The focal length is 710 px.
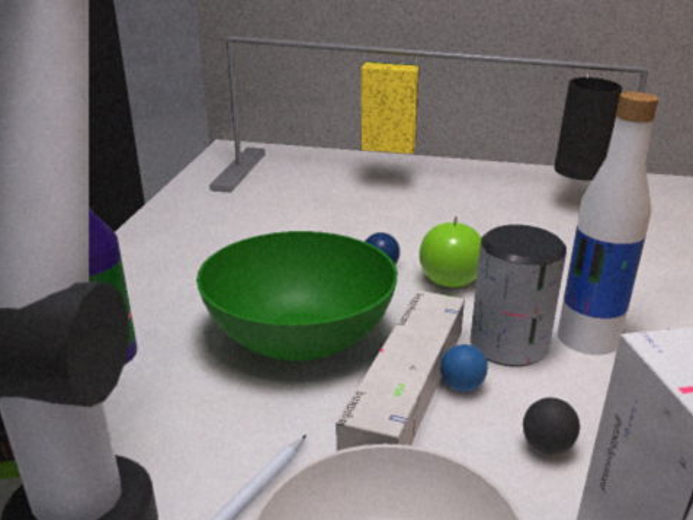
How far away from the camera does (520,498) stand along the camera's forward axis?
0.48 metres

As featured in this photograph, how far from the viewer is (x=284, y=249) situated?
710 mm

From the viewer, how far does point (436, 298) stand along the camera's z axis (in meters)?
0.65

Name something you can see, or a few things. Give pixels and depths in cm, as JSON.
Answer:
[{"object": "bottle", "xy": [610, 234], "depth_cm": 58.0}, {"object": "mug", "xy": [586, 127], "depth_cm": 86.1}, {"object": "bowl", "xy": [297, 292], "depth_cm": 70.7}, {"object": "can", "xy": [516, 294], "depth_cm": 58.0}]

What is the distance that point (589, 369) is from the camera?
613 millimetres

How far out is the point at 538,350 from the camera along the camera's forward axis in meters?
0.61

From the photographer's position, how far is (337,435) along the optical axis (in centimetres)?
49.8

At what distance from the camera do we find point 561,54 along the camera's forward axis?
1025 millimetres

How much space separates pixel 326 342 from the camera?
57.5 cm

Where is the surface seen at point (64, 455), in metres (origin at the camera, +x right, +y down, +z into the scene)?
(-0.153, 0.107, 0.396)
